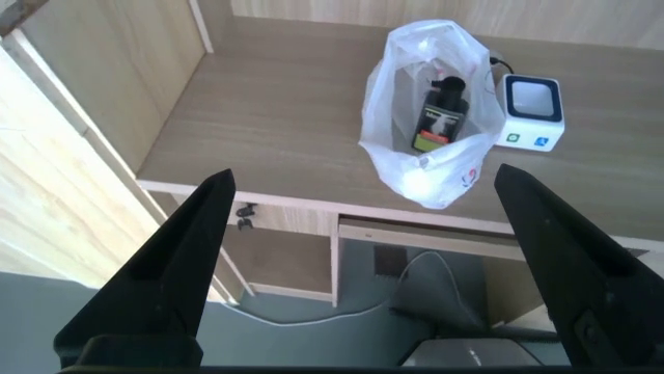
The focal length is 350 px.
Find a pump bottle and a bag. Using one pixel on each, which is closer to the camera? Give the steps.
Pump bottle: pixel (441, 109), depth ≈ 48.8 cm
Bag: pixel (425, 182), depth ≈ 43.6 cm
Comparison: 43.6 < 48.8
Closer: bag
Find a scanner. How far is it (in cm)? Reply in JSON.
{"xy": [531, 109], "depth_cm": 55.1}
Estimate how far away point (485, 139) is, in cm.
46.1
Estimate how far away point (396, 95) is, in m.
0.63
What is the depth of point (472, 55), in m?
0.59
